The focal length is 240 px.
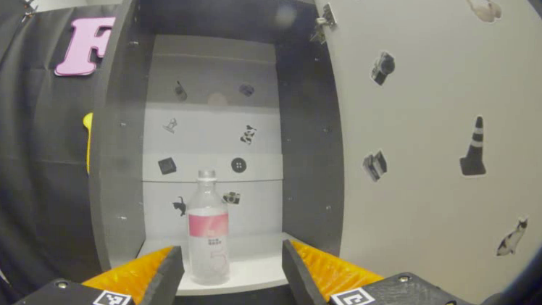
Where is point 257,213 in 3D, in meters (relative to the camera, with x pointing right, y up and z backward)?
(-0.032, -0.189, -0.614)

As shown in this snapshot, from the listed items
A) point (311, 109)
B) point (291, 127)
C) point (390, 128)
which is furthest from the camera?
point (291, 127)

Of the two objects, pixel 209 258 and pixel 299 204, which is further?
pixel 299 204

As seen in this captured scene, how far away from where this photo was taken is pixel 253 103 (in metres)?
0.647

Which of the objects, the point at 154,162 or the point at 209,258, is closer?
the point at 209,258

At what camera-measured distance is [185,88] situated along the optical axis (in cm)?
57.9

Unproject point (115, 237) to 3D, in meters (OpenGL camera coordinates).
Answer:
(-0.210, -0.145, -0.254)

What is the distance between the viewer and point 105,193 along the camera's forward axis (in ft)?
0.758

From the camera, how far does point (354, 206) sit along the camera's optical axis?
1.173 ft

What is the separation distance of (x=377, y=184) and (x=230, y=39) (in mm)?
629

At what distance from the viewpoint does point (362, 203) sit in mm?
340

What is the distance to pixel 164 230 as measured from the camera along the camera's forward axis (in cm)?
51.9

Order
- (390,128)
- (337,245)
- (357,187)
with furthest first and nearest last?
(337,245)
(357,187)
(390,128)

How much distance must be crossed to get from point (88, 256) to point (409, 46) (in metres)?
1.068

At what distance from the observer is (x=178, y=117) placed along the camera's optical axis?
56.4 centimetres

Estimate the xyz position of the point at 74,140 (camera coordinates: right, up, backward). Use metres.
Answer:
(-0.685, 0.029, -0.599)

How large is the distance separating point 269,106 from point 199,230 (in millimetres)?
468

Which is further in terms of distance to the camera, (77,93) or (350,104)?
(77,93)

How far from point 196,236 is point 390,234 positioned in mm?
274

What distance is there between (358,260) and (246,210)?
1.137ft

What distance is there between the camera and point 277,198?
0.640m

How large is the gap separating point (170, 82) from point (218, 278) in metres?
0.551

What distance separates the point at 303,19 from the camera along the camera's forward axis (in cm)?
49.0
